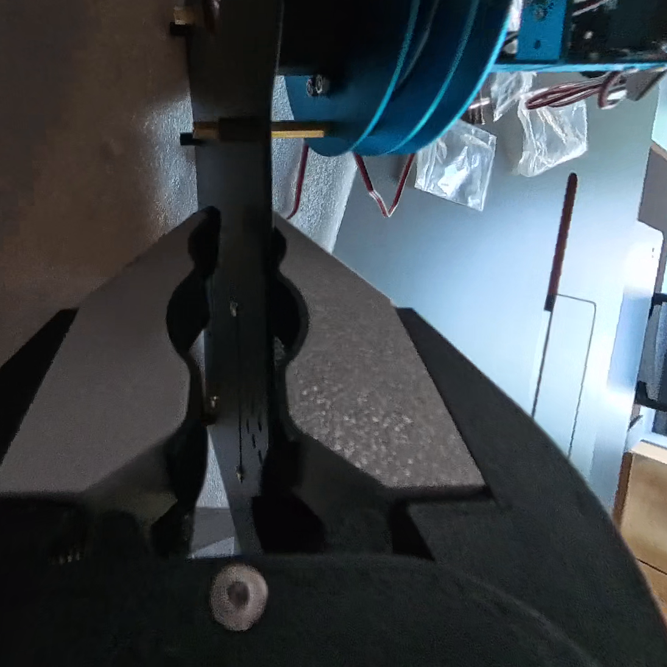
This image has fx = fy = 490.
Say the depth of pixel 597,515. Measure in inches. 2.9in.
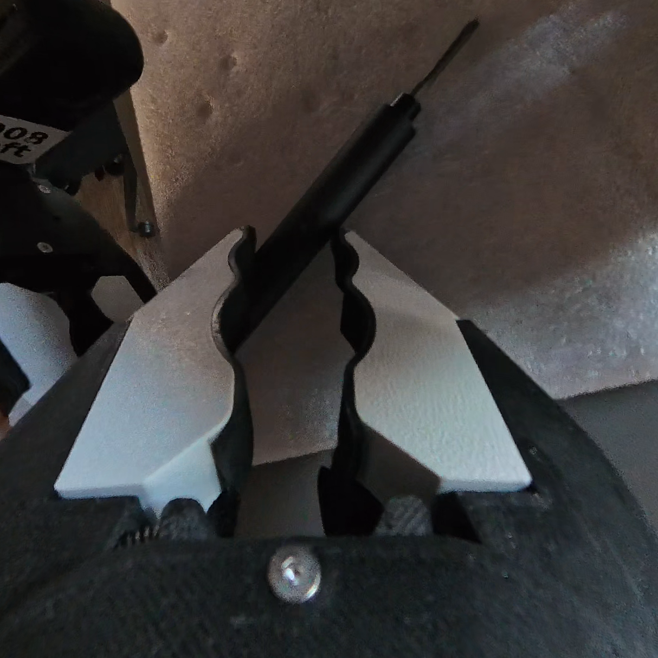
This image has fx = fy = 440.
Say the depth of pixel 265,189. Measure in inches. 6.7in.
